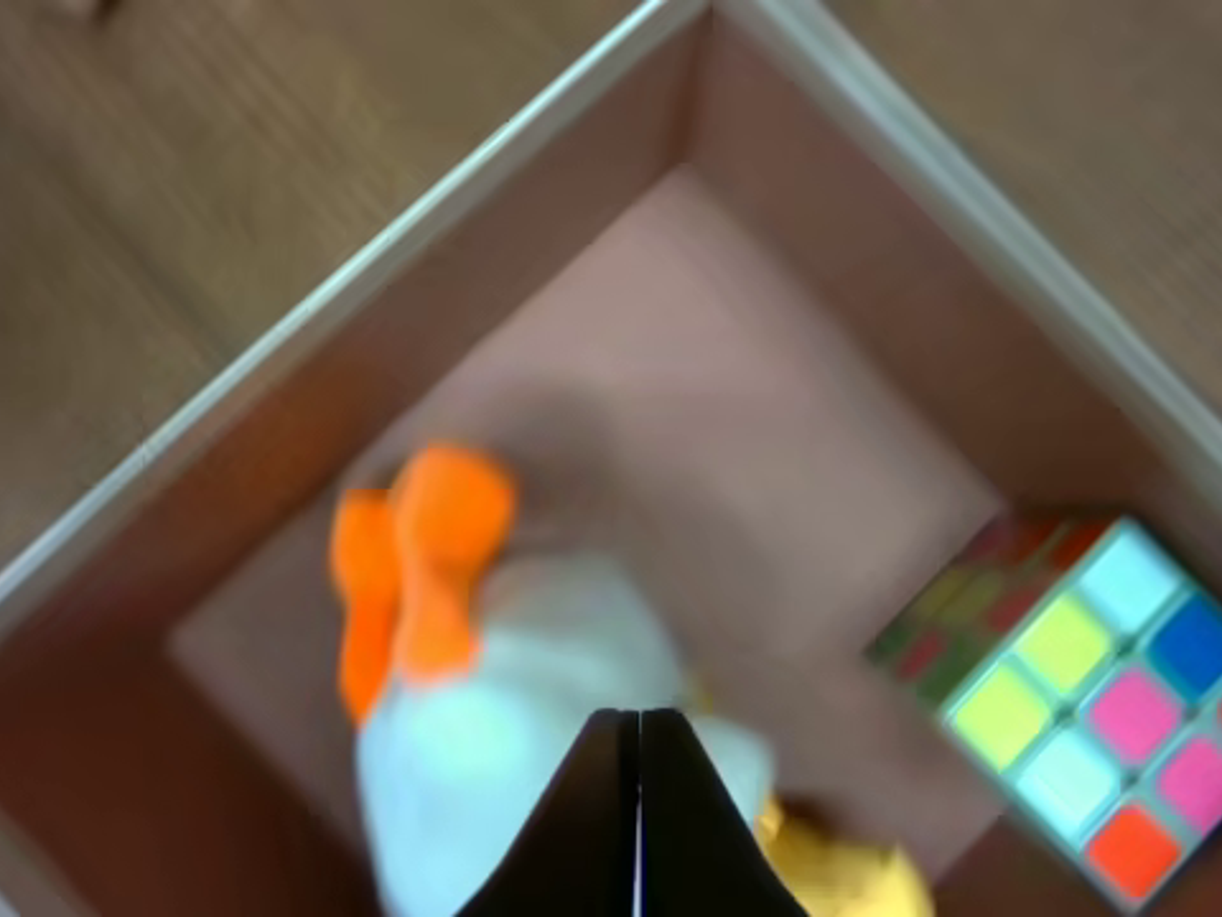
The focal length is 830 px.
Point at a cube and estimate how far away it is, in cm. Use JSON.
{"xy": [1103, 689], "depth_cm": 16.7}
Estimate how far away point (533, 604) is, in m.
0.17
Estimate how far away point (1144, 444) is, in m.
0.15
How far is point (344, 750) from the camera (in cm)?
21.5
